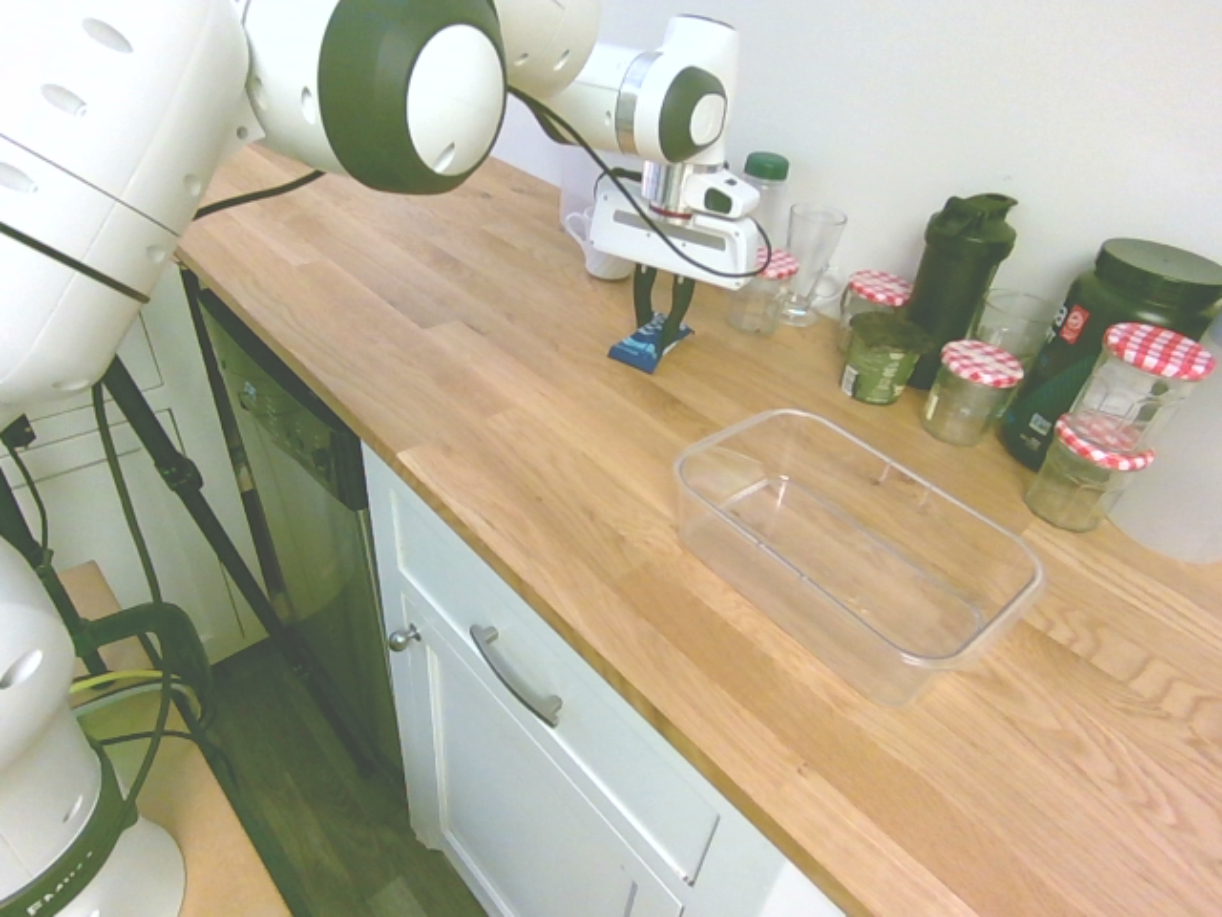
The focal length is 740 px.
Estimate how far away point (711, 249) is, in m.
0.816
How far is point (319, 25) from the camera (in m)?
0.324
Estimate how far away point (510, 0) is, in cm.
42.6
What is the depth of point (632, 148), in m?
0.704
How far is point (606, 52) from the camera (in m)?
0.686
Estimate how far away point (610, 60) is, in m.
0.680
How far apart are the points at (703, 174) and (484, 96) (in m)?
0.467
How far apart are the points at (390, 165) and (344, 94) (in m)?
0.034
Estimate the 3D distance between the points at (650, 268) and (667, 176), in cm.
11.8
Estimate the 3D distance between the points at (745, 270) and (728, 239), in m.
0.038
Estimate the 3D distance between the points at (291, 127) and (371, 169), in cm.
4.5
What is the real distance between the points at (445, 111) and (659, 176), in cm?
48.0
